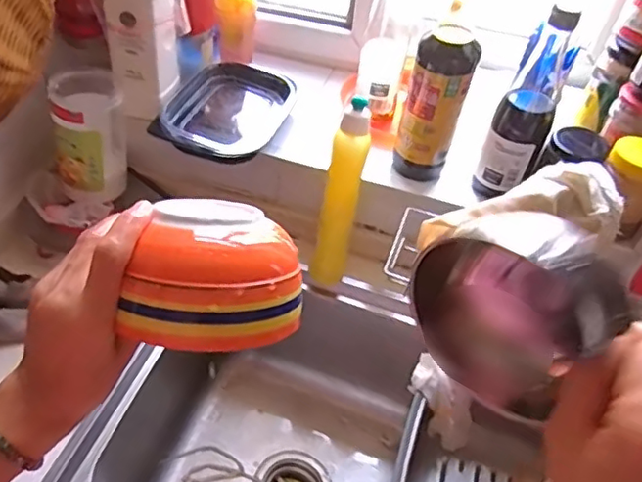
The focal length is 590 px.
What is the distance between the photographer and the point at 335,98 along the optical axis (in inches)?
37.51

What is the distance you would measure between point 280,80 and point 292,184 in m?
0.157

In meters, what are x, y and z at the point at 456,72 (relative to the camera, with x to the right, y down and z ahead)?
(0.154, -0.193, 0.701)

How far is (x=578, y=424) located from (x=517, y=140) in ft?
1.648

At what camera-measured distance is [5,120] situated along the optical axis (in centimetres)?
76.9

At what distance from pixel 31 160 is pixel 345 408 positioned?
0.607 meters

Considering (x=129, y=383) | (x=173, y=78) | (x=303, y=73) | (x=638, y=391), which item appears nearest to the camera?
(x=638, y=391)

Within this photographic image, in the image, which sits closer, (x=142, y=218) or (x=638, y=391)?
(x=638, y=391)

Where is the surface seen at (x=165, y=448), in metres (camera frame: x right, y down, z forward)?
(-0.221, 0.294, 0.820)

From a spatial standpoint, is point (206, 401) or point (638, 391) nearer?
point (638, 391)

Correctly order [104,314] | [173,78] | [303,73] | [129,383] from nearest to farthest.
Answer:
[104,314] < [129,383] < [173,78] < [303,73]

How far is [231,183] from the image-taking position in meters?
0.906

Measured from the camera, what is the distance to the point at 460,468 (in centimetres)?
77.0

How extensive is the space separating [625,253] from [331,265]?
1.162 ft

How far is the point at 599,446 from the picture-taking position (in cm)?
28.4

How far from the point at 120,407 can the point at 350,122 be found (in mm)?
432

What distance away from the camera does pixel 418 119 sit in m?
0.749

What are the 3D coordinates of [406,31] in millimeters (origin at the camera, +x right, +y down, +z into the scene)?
(116, -288, 832)

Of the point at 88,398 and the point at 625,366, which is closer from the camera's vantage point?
the point at 625,366

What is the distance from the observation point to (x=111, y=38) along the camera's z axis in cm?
77.1

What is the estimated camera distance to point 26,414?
0.327 metres

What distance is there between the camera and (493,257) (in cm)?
35.0

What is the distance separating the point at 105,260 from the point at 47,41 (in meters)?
0.560
